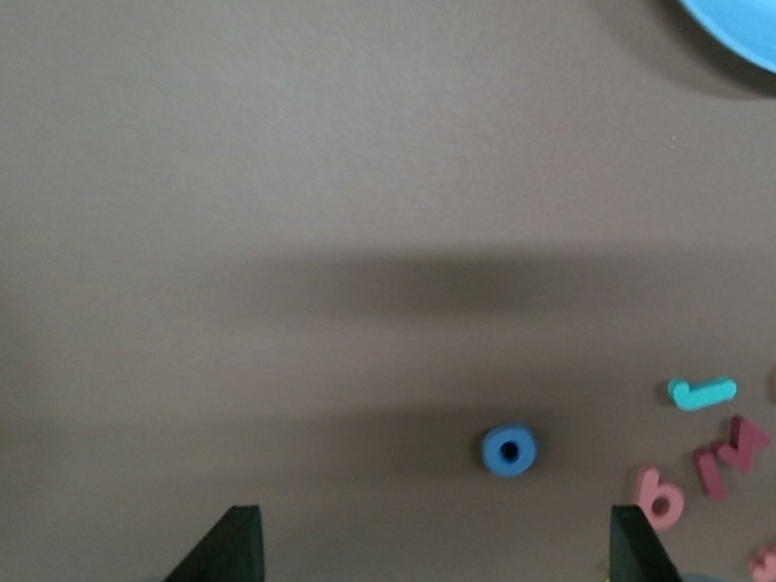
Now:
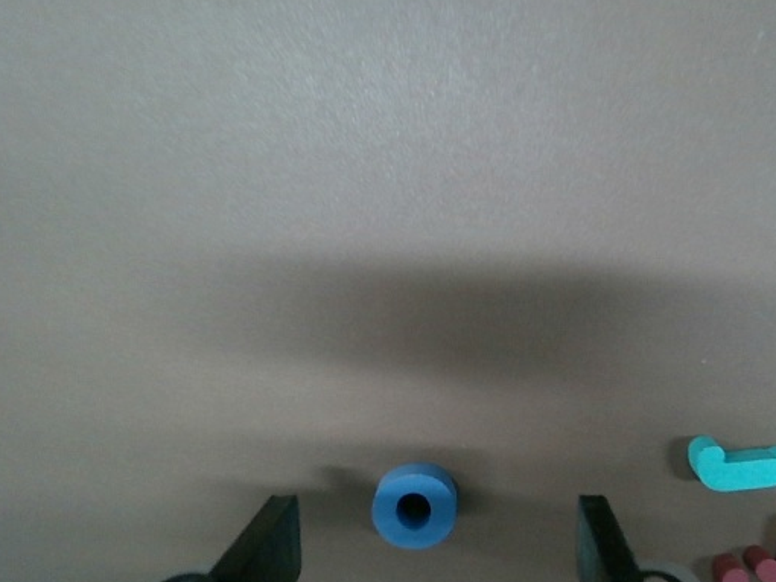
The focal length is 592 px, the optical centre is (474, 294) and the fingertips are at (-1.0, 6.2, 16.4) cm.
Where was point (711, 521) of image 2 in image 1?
[687, 428]
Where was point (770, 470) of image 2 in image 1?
[717, 391]
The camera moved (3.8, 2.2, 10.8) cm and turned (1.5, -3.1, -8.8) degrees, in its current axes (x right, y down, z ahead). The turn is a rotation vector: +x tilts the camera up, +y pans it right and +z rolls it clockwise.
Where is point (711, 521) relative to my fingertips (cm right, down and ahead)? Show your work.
Same point in image 1: (687, 428)
Lens distortion: small
Without the rotation = (687, 428) rotated by (-1.5, 3.1, 8.8) degrees = (700, 482)
Disparity in y = 482 - 521 = -39 px
Pixels from centre = 482 - 294 = 188 px
Depth = (focal length * move down - pixels from centre * move ahead) / disparity = (592 * 2.2 - 188 * 10.8) / (-39) = (1302.4 - 2030.4) / (-39) = -728 / (-39) = 18.7 cm
Right of the camera = (x - centre x) * depth / focal length = (711 - 474) * 18.7 / 592 = 7.5 cm
Down from the camera = (y - centre y) * depth / focal length = (521 - 294) * 18.7 / 592 = 7.2 cm
Offset = (right, down, depth) - fingertips = (7.5, 7.2, 18.7) - (-1.0, 6.2, 16.4) = (8.5, 1.0, 2.3) cm
If I closed now, would that point be between the fingertips? no
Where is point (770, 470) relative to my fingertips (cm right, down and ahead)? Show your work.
Same point in image 1: (717, 391)
Lens distortion: small
Without the rotation = (717, 391) rotated by (-1.5, 3.1, 8.8) degrees = (737, 449)
Disparity in x = 737 - 770 = -33 px
Pixels from centre = 737 - 474 = 263 px
Depth = (focal length * move right - pixels from centre * move ahead) / disparity = (592 * 3.8 - 263 * 10.8) / (-33) = (2249.6 - 2840.4) / (-33) = -590.8 / (-33) = 17.9 cm
Right of the camera = (x - centre x) * depth / focal length = (770 - 474) * 17.9 / 592 = 8.9 cm
Down from the camera = (y - centre y) * depth / focal length = (470 - 294) * 17.9 / 592 = 5.3 cm
Offset = (right, down, depth) - fingertips = (8.9, 5.3, 17.9) - (-1.0, 6.2, 16.4) = (9.9, -0.9, 1.5) cm
If I closed now, would that point be between the fingertips? no
